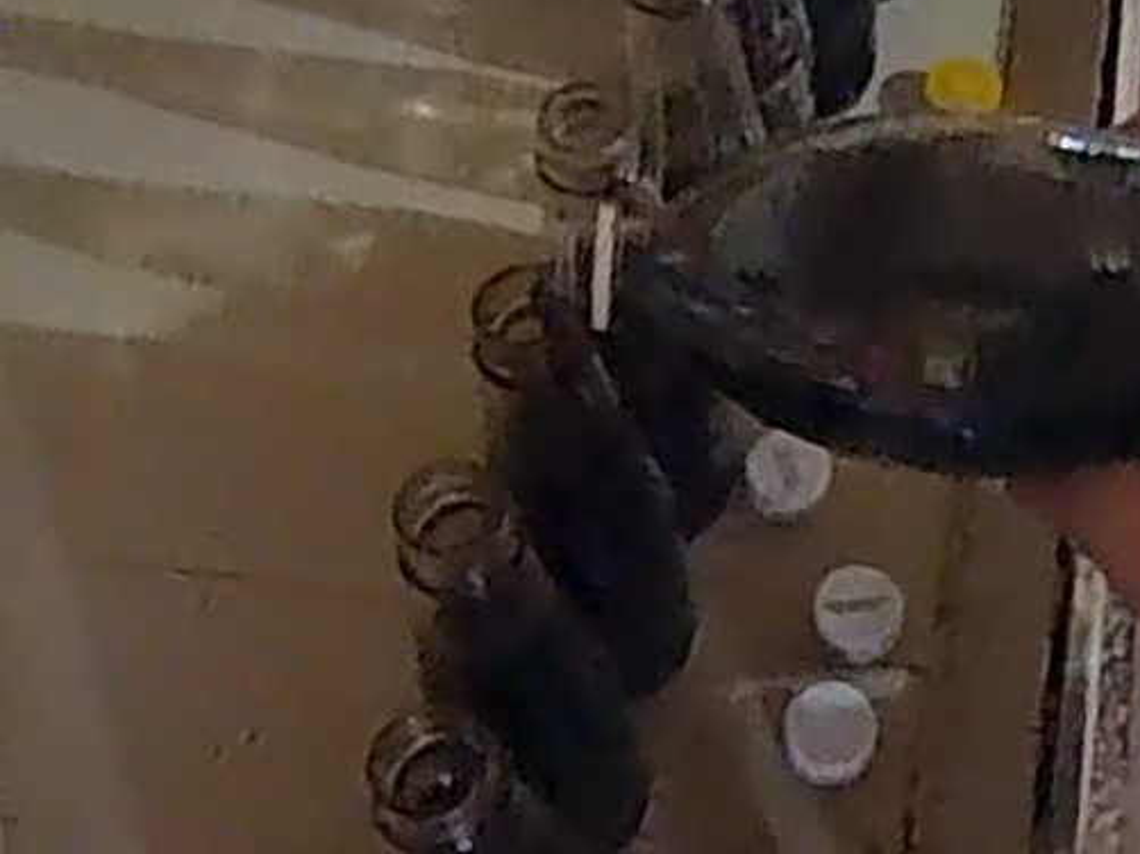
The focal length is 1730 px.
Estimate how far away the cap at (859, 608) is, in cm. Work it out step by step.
Edges: (859, 563), (859, 665)
Real size ≈ 3.6 cm
Apparent size = 665 - 563 = 102 px
Depth = focal length * real size / apparent size = 1730 * 3.6 / 102 = 61.1 cm
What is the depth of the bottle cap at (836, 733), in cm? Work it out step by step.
Edges: (830, 680), (830, 786)
Real size ≈ 3.6 cm
Apparent size = 786 - 680 = 106 px
Depth = focal length * real size / apparent size = 1730 * 3.6 / 106 = 58.8 cm
